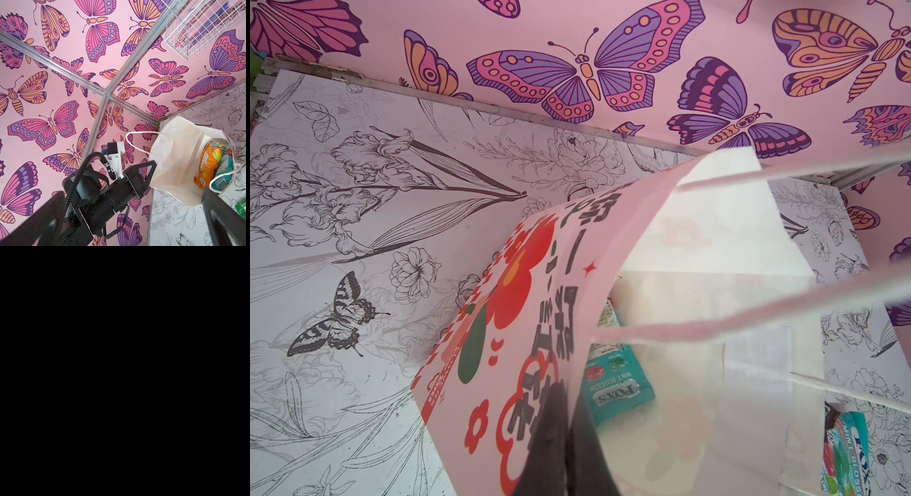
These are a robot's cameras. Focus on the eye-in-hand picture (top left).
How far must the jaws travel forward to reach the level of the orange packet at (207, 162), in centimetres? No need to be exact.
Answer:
About 27cm.
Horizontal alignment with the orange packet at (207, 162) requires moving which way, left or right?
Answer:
Right.
